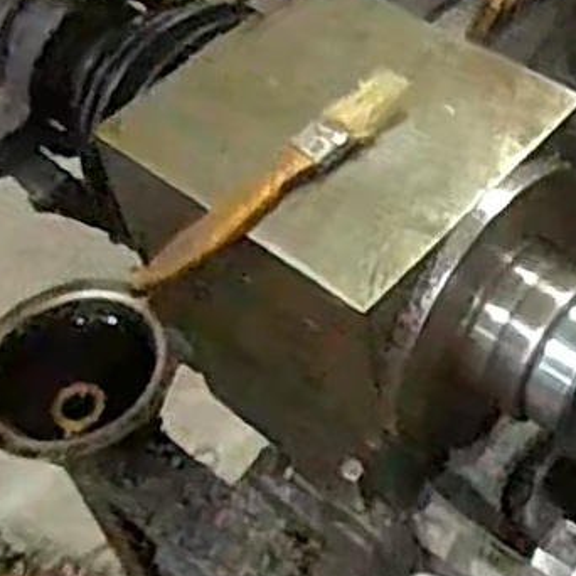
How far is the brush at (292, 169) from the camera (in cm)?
46.8
